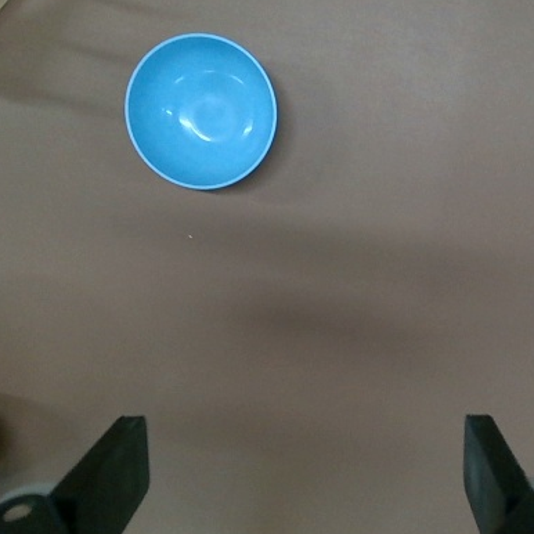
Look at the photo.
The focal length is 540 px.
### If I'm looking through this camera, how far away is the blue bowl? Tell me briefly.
50.8 centimetres from the camera.

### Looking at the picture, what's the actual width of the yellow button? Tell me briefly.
I don't see a yellow button.

